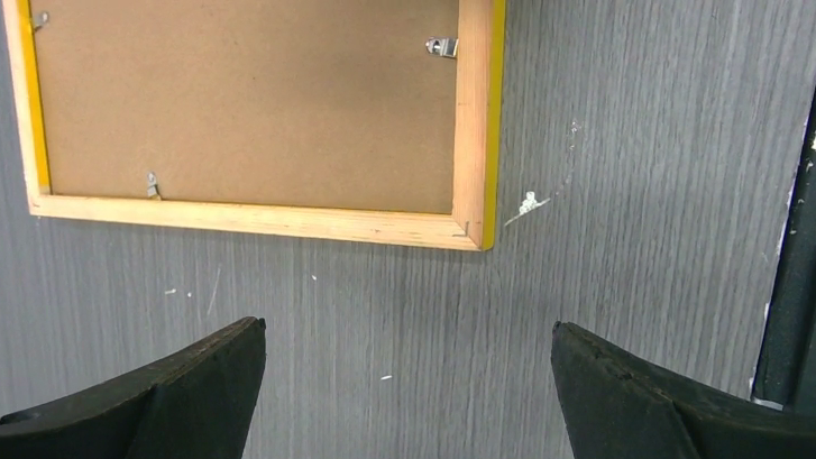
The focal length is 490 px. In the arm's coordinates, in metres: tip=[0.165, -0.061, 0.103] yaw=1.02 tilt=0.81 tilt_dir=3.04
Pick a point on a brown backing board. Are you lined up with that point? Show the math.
Brown backing board: at (275, 101)
Where the gripper would land if lowered vertically: (492, 279)
Error right in the image ≈ -0.116 m
Error up in the image ≈ 0.090 m
Image right, in the arm's axes = (cos(yaw), sin(yaw)) = (cos(1.02), sin(1.02)) = (0.523, 0.852)
Image up, in the arm's axes = (-sin(yaw), cos(yaw)) = (-0.852, 0.523)
Move = error right · image right + error up · image up = -0.116 · (0.523, 0.852) + 0.090 · (-0.852, 0.523) = (-0.137, -0.052) m
Goal = tip + move = (0.165, -0.061) + (-0.137, -0.052) = (0.028, -0.113) m
Length of the move = √((-0.137)² + (-0.052)²) = 0.147 m
Lined up (within 0.02 m)? 0.147 ≥ 0.02, so no
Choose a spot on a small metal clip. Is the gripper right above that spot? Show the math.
Small metal clip: at (441, 45)
Where the gripper would land if lowered vertically: (492, 279)
Error right in the image ≈ -0.022 m
Error up in the image ≈ 0.106 m
Image right, in the arm's axes = (cos(yaw), sin(yaw)) = (cos(1.02), sin(1.02)) = (0.523, 0.852)
Image up, in the arm's axes = (-sin(yaw), cos(yaw)) = (-0.852, 0.523)
Move = error right · image right + error up · image up = -0.022 · (0.523, 0.852) + 0.106 · (-0.852, 0.523) = (-0.102, 0.037) m
Goal = tip + move = (0.165, -0.061) + (-0.102, 0.037) = (0.063, -0.024) m
Length of the move = √((-0.102)² + 0.037²) = 0.109 m
Lined up (within 0.02 m)? 0.109 ≥ 0.02, so no
